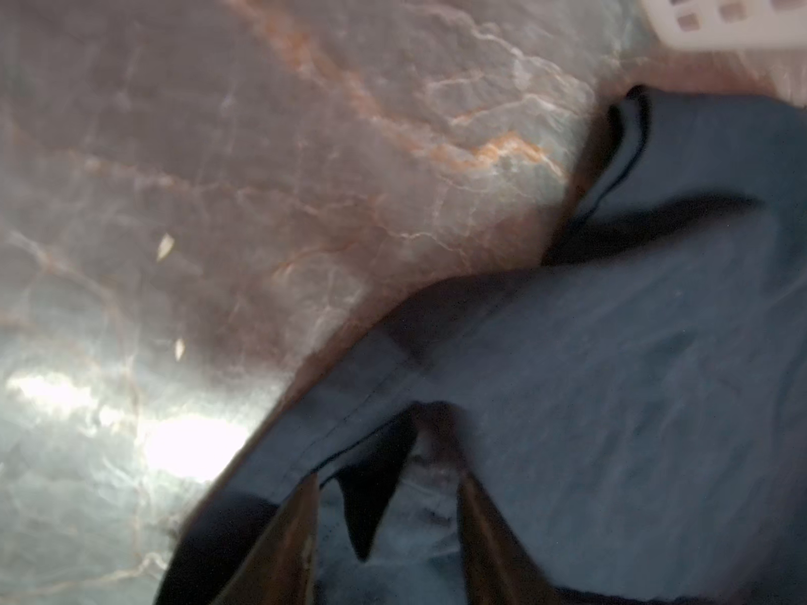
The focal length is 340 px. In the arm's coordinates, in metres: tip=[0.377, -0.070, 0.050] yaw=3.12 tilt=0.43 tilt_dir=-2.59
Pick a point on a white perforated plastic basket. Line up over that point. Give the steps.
White perforated plastic basket: at (692, 23)
Spot straight below the gripper: (353, 431)
Offset right in the image ≈ 0.123 m
Offset up in the image ≈ 0.133 m
Image right, in the arm's axes = (cos(yaw), sin(yaw)) = (cos(3.12), sin(3.12)) = (-1.000, 0.022)
Image up, in the arm's axes = (-sin(yaw), cos(yaw)) = (-0.022, -1.000)
Move = offset right * image right + offset up * image up = 0.123 * (-1.000, 0.022) + 0.133 * (-0.022, -1.000) = (-0.126, -0.130) m
Target = tip + move = (0.377, -0.070) + (-0.126, -0.130) = (0.251, -0.200) m
Distance to move = sqrt((-0.126)^2 + (-0.130)^2) = 0.181 m
Lined up before the move (within 0.02 m)? 0.181 >= 0.02, so no
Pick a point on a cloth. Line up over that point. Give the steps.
Cloth: at (645, 381)
Spot straight below the gripper: (353, 431)
Offset right in the image ≈ 0.155 m
Offset up in the image ≈ -0.008 m (measured in the arm's xy plane; from this camera angle, the point appears above the landing spot)
Image right, in the arm's axes = (cos(yaw), sin(yaw)) = (cos(3.12), sin(3.12)) = (-1.000, 0.022)
Image up, in the arm's axes = (-sin(yaw), cos(yaw)) = (-0.022, -1.000)
Move = offset right * image right + offset up * image up = 0.155 * (-1.000, 0.022) + (-0.008) * (-0.022, -1.000) = (-0.155, 0.011) m
Target = tip + move = (0.377, -0.070) + (-0.155, 0.011) = (0.222, -0.059) m
Distance to move = sqrt((-0.155)^2 + 0.011^2) = 0.155 m
Lined up before the move (within 0.02 m)? 0.155 >= 0.02, so no
